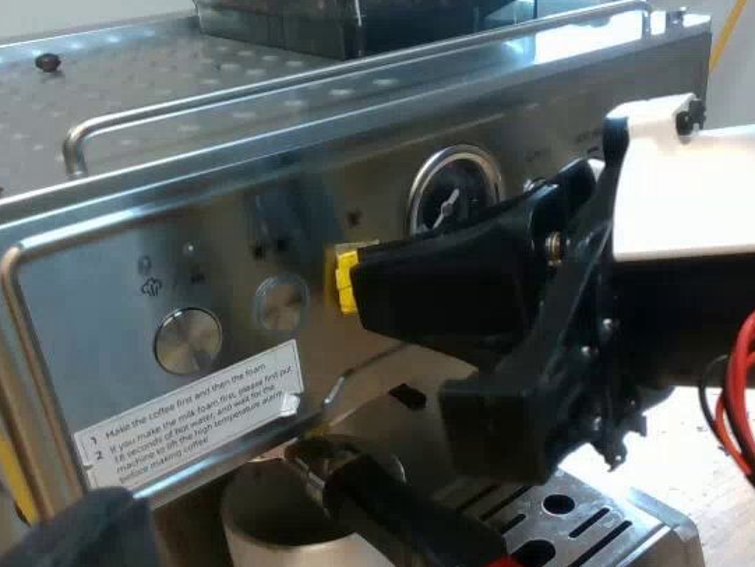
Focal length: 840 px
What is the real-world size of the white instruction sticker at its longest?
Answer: 6.7 cm
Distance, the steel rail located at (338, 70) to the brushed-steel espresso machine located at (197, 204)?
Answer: 7.5 cm
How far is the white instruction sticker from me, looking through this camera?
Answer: 24.3 cm
